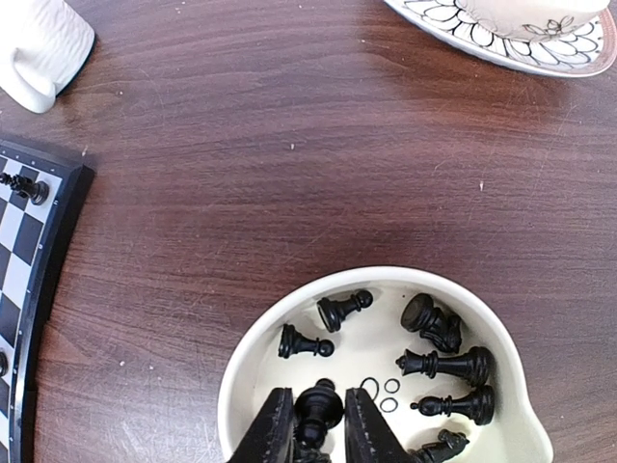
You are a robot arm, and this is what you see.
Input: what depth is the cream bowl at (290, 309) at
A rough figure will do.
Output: The depth is 12 cm.
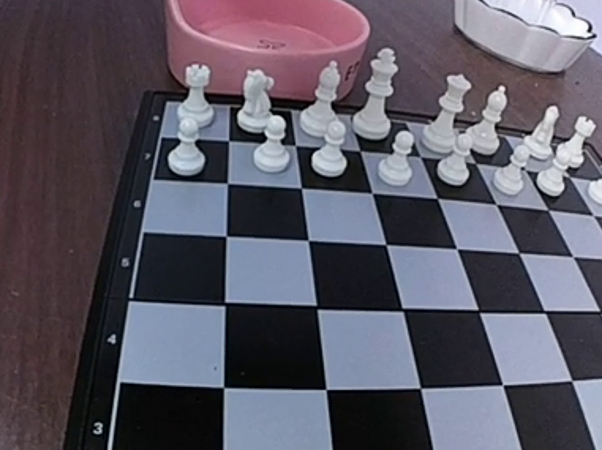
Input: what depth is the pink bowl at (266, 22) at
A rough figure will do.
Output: The depth is 37 cm.
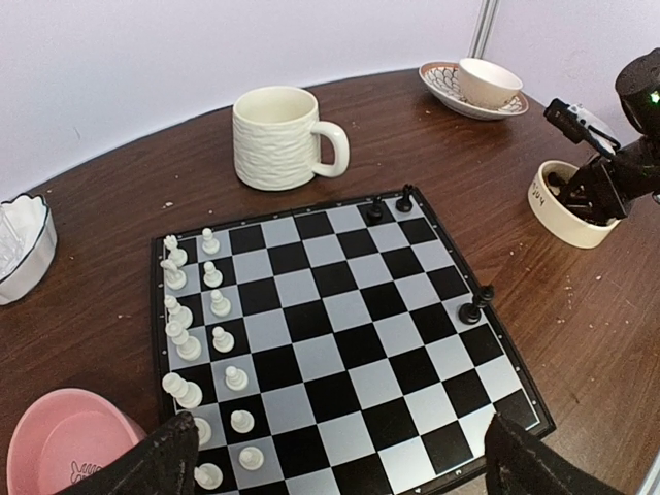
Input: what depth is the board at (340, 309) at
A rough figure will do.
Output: The depth is 27 cm.
